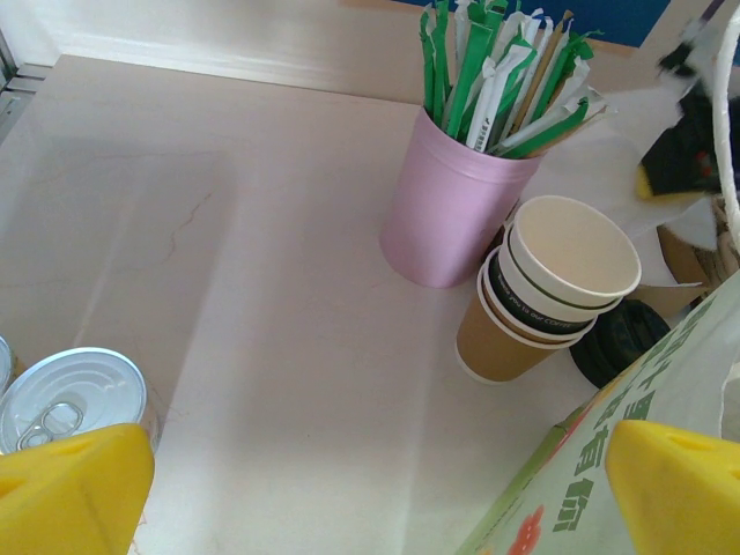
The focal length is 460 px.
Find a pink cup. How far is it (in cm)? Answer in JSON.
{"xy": [458, 191], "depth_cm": 35.5}
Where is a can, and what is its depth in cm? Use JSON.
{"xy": [83, 390], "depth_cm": 26.6}
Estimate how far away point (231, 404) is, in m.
0.339
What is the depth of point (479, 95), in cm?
31.3
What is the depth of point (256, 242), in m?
0.436
